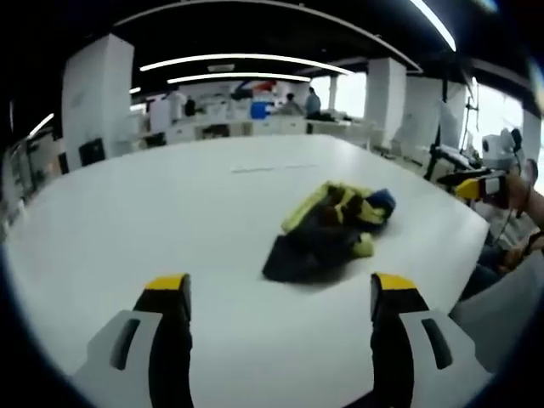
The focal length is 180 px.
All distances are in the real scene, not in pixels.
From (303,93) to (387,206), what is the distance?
6749mm

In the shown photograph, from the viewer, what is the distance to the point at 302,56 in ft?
13.912

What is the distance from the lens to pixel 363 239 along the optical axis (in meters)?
0.250

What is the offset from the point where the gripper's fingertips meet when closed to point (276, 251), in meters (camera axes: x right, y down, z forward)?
(0.000, 0.023, 0.130)

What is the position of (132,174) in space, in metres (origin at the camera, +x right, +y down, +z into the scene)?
(-0.559, -0.097, 0.518)

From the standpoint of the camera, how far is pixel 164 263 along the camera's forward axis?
0.704ft

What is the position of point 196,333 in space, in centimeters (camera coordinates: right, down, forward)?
(-8.6, 14.1, 13.7)

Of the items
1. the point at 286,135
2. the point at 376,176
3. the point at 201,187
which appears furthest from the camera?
the point at 286,135

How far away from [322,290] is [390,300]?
0.147 meters

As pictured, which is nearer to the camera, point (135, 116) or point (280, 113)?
point (135, 116)

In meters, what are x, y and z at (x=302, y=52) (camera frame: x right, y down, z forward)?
(0.691, -4.311, 3.940)

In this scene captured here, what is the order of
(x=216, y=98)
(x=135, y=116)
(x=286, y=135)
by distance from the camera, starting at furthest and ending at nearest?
(x=216, y=98)
(x=135, y=116)
(x=286, y=135)

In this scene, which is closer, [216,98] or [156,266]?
[156,266]

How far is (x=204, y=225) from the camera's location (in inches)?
11.88

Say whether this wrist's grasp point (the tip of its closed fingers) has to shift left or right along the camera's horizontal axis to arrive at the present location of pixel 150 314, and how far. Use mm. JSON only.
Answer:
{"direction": "left", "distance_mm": 58}

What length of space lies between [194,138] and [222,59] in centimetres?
429.1

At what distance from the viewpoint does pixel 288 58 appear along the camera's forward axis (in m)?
4.028

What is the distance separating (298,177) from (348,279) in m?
0.343

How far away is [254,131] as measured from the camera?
7.441ft

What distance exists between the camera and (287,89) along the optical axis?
18.372 feet

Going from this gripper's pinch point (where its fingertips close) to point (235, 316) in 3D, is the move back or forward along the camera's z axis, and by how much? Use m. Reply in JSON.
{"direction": "forward", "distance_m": 0.039}

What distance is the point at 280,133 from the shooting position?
2.411m

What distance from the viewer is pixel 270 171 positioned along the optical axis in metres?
0.542

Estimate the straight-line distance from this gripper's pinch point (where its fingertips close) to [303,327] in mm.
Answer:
94

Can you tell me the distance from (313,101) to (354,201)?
4879 millimetres

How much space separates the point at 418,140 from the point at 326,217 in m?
4.654

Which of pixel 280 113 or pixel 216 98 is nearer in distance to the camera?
pixel 280 113
